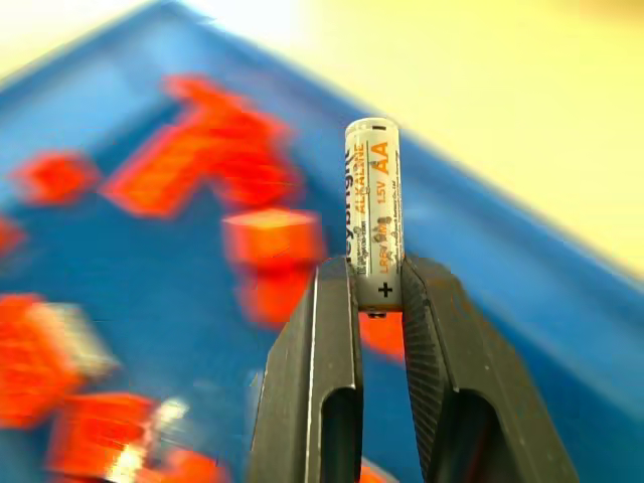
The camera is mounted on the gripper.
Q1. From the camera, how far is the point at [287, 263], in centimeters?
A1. Roughly 17.8 cm

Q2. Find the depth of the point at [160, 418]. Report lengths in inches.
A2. Roughly 6.4 in

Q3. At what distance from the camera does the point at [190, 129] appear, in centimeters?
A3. Roughly 22.8 cm

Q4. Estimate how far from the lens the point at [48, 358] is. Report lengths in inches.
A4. Roughly 7.0 in

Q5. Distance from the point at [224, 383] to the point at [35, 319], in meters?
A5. Roughly 0.101 m

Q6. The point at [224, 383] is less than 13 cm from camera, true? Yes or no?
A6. No

